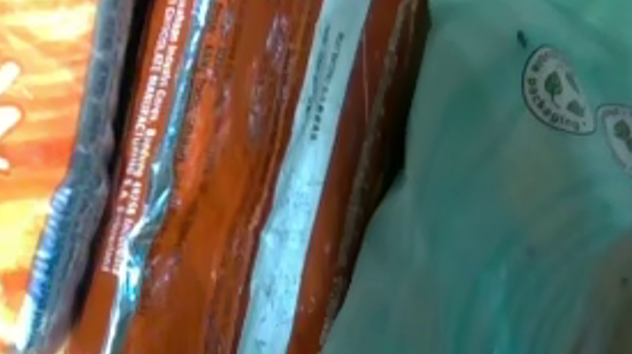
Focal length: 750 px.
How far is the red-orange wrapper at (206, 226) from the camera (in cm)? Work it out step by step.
Actual span ~ 3.3 cm
Endpoints: (113, 204), (354, 262)
Apparent span = sqrt((354 - 113)**2 + (262 - 204)**2) = 248 px
Distance = focal length * actual span / apparent span = 750 * 3.3 / 248 = 10.0 cm
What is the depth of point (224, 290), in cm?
9.8
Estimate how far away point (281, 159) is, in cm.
10.0
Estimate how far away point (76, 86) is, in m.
0.09
